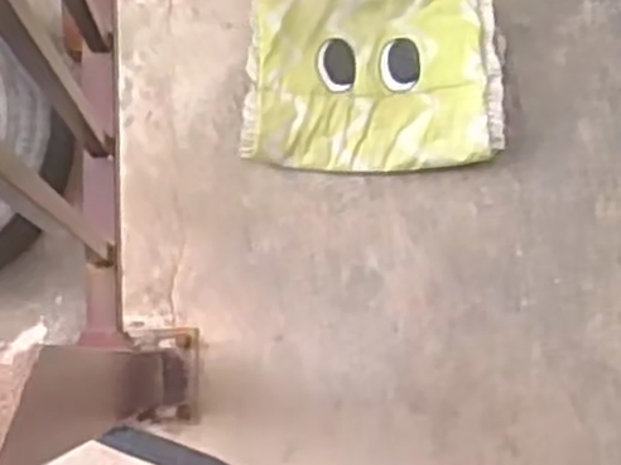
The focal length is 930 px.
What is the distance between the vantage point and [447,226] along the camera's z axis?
4.696 ft

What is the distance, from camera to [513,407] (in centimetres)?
141.2

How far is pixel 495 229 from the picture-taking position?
1.423 metres

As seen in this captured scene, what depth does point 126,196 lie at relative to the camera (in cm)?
142.1

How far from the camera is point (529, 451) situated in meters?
1.398

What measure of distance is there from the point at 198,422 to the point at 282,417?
12.3cm

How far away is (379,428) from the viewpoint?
1.387 metres

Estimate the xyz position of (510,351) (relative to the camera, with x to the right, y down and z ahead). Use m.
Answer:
(0.299, 0.179, 1.428)

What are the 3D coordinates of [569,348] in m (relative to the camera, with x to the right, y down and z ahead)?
(0.387, 0.173, 1.432)

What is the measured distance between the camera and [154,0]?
1.449 meters

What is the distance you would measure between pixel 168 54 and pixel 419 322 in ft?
1.851

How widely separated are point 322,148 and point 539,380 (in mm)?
476

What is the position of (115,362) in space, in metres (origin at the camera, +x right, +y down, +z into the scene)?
(-0.288, 0.191, 1.358)

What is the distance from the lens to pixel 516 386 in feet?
4.651

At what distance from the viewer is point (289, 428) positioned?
53.78 inches

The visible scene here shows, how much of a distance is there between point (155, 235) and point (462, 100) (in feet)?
1.641

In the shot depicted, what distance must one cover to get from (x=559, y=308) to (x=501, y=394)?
15.9cm

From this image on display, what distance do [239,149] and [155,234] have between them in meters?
0.183
